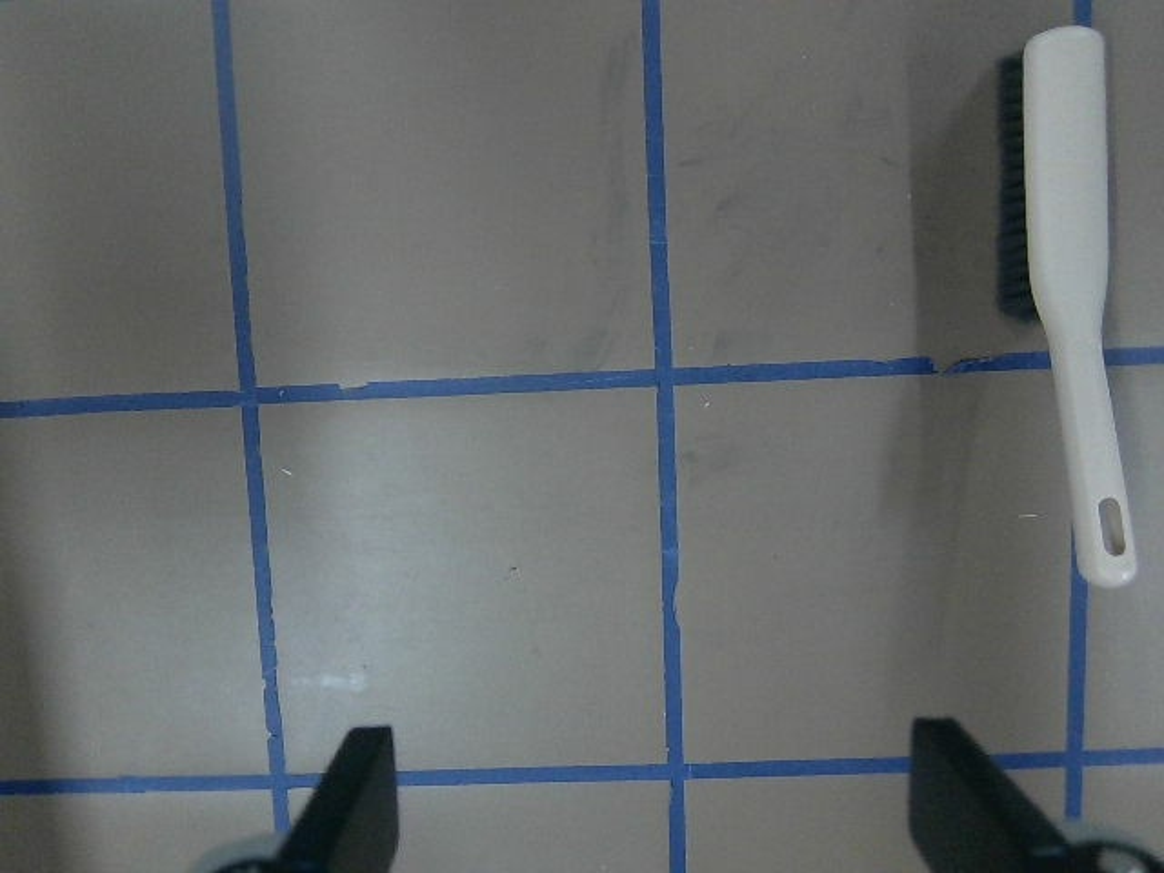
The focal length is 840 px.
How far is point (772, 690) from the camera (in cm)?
50.4
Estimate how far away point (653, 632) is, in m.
0.502
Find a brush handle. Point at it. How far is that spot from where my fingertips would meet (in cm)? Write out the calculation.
Where the fingertips would meet: at (649, 747), depth ≈ 16.0 cm
Brush handle: at (1101, 519), depth ≈ 40.7 cm
Ahead = object depth - fingertip depth = 40.7 - 16.0 = 24.7 cm
Right of the fingertips ≈ 23.6 cm
Down from the fingertips ≈ -1.7 cm
Straight-line distance = √(ahead² + right² + down²) = √(24.7² + 23.6² + (-1.7)²) = 34.2 cm
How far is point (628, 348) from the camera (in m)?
0.485
